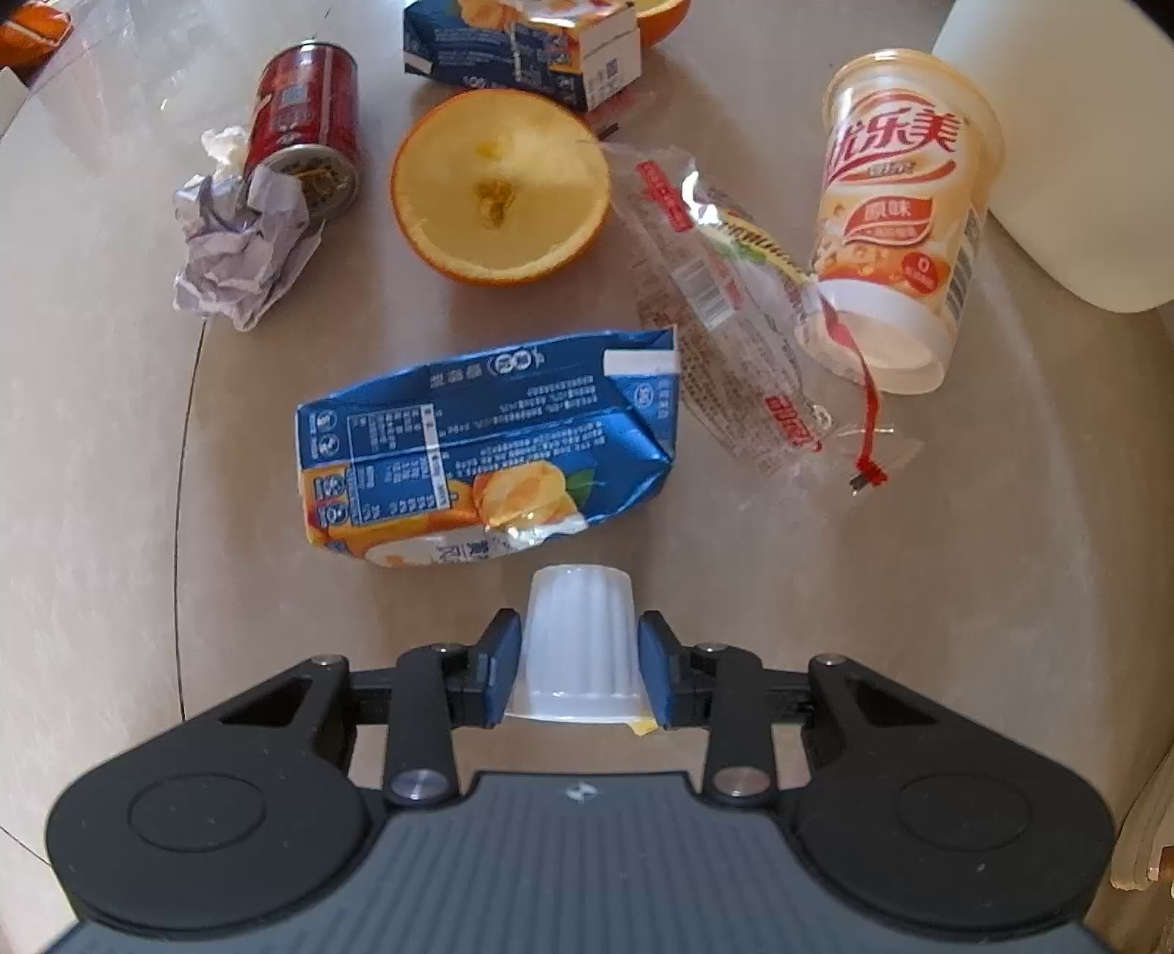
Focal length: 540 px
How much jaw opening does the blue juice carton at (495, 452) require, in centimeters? 5.4 cm.
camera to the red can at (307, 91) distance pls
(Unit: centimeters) 15.0 cm.
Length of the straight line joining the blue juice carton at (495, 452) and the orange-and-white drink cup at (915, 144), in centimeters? 17.3 cm.
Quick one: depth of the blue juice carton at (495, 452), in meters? 0.139 m.
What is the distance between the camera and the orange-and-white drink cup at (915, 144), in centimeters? 13.2 cm.
